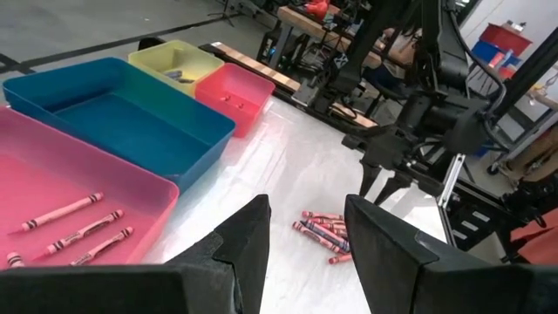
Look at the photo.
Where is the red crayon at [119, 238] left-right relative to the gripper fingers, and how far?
193 millimeters to the left

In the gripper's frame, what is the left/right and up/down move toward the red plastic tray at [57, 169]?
291 millimeters to the left / 75 millimeters down

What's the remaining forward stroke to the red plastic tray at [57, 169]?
around 226 millimeters

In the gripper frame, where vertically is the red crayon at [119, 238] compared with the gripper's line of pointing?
136 millimeters down

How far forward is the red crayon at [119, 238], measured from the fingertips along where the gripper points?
around 169 millimeters

